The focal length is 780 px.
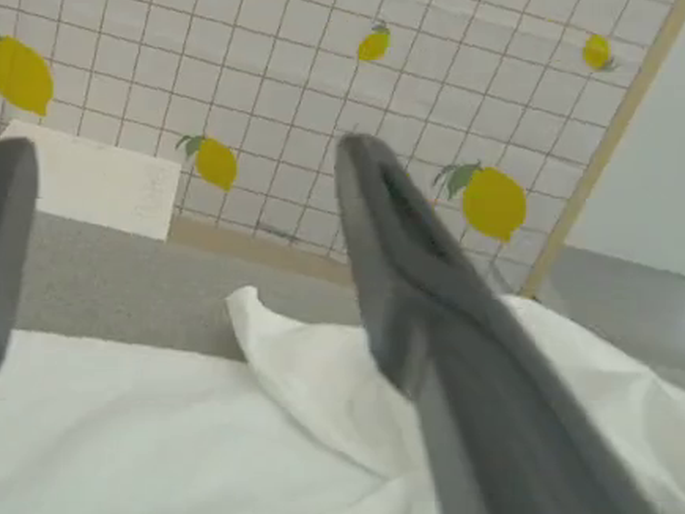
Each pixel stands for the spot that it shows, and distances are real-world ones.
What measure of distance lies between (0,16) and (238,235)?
1.325ft

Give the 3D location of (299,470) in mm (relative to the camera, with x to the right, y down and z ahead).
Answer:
(-18, 82, 327)

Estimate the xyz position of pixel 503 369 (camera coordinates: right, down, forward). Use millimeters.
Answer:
(16, 11, 90)

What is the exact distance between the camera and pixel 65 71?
854 millimetres

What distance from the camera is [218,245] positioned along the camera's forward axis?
101.2 cm

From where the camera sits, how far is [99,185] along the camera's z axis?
0.84 m

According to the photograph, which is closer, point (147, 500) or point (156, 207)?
point (147, 500)

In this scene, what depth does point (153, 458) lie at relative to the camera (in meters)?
0.30

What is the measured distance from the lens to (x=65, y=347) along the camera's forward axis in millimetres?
330

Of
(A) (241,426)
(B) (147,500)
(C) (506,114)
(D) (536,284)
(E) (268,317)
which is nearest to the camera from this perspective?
(B) (147,500)

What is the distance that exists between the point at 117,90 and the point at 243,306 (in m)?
0.58

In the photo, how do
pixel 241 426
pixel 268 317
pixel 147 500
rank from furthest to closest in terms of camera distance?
pixel 268 317
pixel 241 426
pixel 147 500

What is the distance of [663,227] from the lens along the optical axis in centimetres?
129.2

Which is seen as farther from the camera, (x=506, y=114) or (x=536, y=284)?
(x=536, y=284)

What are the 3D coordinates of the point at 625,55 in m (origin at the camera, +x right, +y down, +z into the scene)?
(0.306, -0.223, 0.911)

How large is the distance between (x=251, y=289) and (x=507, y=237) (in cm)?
68.7

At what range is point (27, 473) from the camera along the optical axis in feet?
0.90

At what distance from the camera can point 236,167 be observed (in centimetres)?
95.0

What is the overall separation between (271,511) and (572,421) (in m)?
0.24

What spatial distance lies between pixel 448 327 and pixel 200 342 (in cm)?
28.6

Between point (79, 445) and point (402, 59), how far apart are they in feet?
2.25

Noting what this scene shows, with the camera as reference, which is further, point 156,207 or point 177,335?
point 156,207

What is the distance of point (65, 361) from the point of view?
322mm
